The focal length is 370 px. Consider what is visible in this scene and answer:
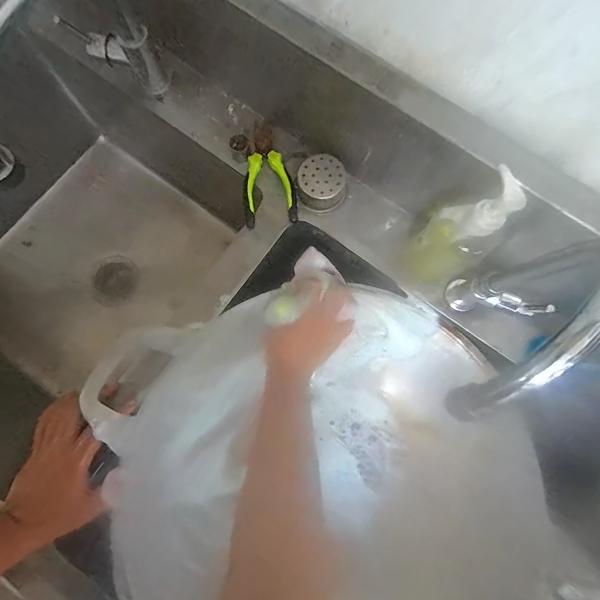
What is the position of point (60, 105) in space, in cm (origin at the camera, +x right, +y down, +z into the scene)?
(-47.5, -38.6, 70.5)

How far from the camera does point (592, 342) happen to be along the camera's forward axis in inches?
7.75

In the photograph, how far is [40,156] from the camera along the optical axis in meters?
0.753

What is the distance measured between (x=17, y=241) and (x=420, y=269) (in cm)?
86.1

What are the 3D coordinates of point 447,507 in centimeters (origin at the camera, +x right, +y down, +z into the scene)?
(20.4, 28.5, 52.1)

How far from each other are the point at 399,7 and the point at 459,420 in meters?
0.515

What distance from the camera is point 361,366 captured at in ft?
1.938

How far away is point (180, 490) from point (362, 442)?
0.899ft

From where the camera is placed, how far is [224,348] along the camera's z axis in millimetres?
514

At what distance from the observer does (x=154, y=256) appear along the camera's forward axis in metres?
0.871

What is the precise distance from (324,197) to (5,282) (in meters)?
0.756

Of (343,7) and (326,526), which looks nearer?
(343,7)

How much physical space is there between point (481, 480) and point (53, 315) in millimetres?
879

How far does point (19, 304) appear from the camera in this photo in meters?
0.799

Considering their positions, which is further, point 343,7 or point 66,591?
point 66,591

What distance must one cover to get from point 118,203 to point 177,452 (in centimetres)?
64.4

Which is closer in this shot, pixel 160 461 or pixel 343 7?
pixel 343 7

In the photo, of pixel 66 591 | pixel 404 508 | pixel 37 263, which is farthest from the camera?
pixel 37 263

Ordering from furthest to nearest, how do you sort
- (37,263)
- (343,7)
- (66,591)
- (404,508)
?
1. (37,263)
2. (404,508)
3. (66,591)
4. (343,7)

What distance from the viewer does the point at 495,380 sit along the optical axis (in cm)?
51.3

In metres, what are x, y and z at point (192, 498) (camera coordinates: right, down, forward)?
(-0.141, 0.261, 0.492)

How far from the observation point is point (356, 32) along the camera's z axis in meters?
0.371

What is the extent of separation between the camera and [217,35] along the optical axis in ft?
1.617
